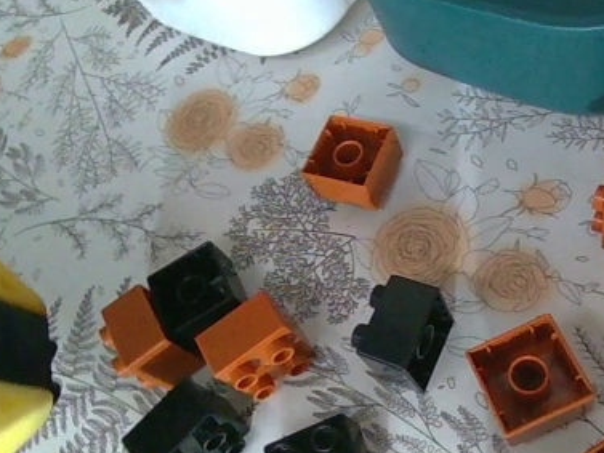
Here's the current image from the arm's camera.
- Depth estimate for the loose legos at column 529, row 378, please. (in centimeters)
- 19.9 centimetres
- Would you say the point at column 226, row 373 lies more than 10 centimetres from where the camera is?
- yes
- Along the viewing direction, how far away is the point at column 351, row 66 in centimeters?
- 32.2 centimetres
